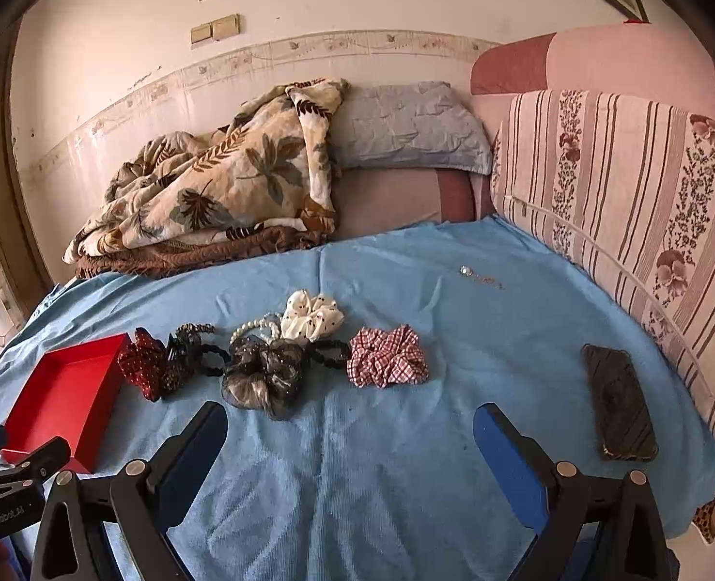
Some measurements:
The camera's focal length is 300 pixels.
What is the distance between the camera and pixel x=406, y=274, in centimeters? It's roughly 49 cm from the lens.
Find the distance between the pendant near x=486, y=280 and the camera. (Unit: centimeters) Its depth is about 45 cm.
Where along the depth axis is the red checked scrunchie near x=387, y=356, counting from the camera, in centimeters? Somewhere near 30 cm.
Camera-to-pixel x=169, y=165 range, in centimeters? It's 64 cm away.
For the log: distance between pixel x=406, y=274 and the red checked scrunchie near x=387, y=356, in centimeters? Best guess: 22 cm.
Need to know the nearer one: pixel x=322, y=482 or the grey sheer scrunchie near x=264, y=376. Pixel x=322, y=482, by the look of it.
For this image, is pixel x=104, y=212 less than 100 cm away from the camera? (Y/N) Y
